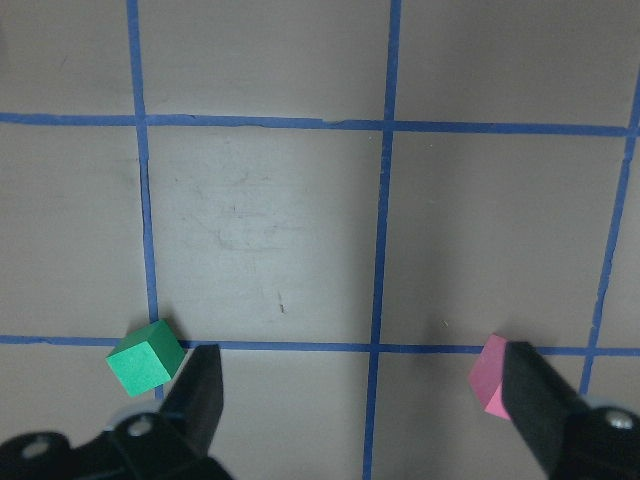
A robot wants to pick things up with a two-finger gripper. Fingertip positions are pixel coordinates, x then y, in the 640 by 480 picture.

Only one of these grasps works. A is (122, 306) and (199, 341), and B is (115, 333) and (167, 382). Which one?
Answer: B

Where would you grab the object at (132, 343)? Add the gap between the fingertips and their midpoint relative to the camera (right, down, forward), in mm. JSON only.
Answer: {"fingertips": [[109, 339], [185, 372]], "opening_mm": 85, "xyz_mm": [-189, 123, 491]}

